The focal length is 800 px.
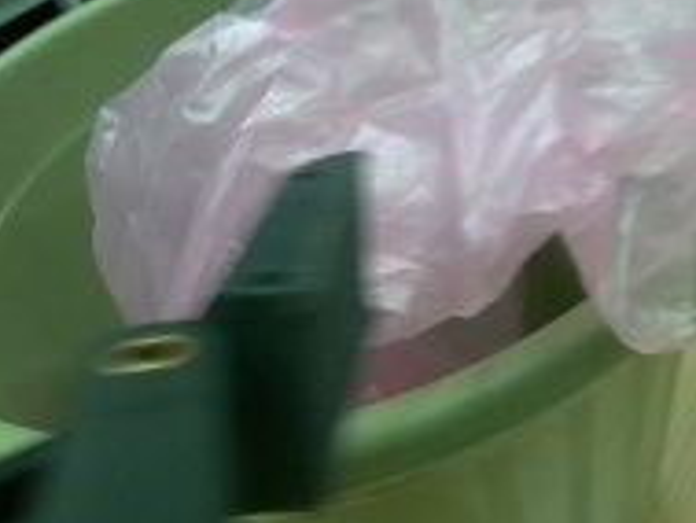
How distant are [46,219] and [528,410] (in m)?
0.176

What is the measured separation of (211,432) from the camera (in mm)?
66

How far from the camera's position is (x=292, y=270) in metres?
0.084

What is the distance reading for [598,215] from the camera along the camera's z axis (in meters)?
0.123

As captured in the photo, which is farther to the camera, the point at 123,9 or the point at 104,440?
the point at 123,9

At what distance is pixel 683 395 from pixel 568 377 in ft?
0.783

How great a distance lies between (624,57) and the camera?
0.136 m

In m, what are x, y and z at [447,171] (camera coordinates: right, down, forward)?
(0.018, -0.017, 0.145)

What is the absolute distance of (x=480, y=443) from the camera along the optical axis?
0.132m

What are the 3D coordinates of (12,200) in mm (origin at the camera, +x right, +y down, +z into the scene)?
(-95, -18, 247)

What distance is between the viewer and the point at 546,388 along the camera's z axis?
0.127m

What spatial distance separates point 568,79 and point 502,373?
0.054m

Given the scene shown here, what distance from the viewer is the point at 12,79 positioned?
250 millimetres

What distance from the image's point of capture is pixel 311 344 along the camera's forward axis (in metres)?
0.082

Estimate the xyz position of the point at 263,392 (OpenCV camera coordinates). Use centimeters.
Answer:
(-0.8, 1.3, 8.4)

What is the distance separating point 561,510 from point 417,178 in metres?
0.088

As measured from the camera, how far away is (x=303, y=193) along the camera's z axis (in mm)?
101
